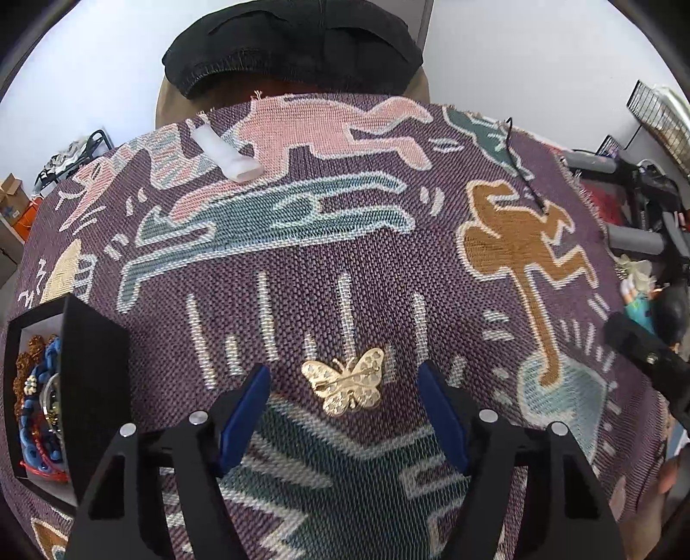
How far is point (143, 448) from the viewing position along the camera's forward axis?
0.171 feet

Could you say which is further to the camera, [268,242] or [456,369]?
[268,242]

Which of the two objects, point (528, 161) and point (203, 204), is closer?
point (203, 204)

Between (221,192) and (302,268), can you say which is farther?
(221,192)

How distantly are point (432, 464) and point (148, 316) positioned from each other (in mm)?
192

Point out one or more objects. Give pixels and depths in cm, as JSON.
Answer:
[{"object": "gold butterfly brooch", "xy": [345, 381], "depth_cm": 12.9}, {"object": "woven cloth", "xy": [345, 267], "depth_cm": 16.3}]

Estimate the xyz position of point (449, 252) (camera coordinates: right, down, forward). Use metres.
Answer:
(0.072, -0.029, 0.173)

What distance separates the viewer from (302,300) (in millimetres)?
151

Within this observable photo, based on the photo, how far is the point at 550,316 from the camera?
0.157 meters

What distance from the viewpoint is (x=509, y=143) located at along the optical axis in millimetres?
259

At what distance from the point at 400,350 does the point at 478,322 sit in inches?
2.22

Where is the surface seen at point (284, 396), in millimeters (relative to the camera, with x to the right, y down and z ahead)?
(-31, 52, 127)

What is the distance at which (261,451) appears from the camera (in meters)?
0.113

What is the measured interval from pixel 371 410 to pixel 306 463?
0.044 meters

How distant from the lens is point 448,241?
17.6 cm

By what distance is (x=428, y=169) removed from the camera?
214mm

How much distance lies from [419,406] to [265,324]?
0.312 ft

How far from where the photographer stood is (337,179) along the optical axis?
0.649ft
